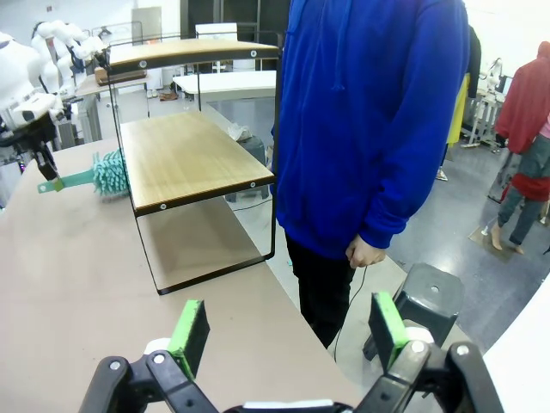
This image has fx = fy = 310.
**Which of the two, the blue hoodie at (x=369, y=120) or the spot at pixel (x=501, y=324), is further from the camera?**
the spot at pixel (x=501, y=324)

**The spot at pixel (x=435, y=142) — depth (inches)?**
17.4 in

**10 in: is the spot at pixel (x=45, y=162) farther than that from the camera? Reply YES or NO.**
YES

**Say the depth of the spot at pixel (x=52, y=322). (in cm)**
38.2 cm

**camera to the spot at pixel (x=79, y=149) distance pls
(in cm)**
94.1 cm

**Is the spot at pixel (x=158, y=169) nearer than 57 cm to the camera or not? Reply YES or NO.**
YES

